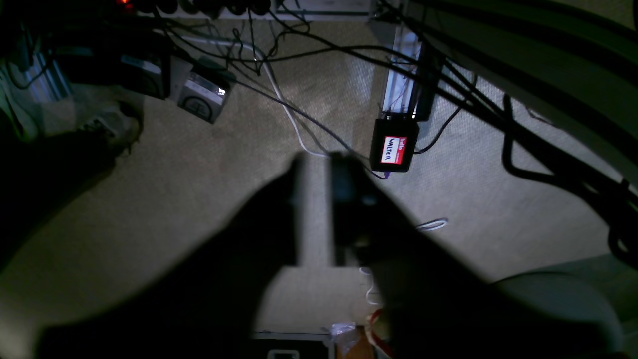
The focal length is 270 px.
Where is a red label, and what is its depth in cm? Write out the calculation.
Position in the image: (394, 149)
Edge pixels: (391, 163), (396, 136)
Apparent span = sqrt((396 - 391)^2 + (163 - 136)^2) = 27 px
True span: about 7.3 cm
Depth = focal length * true span / apparent span = 270 * 7.3 / 27 = 73.0 cm
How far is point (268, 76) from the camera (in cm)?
67.0
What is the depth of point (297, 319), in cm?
134.2
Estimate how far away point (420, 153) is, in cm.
81.1
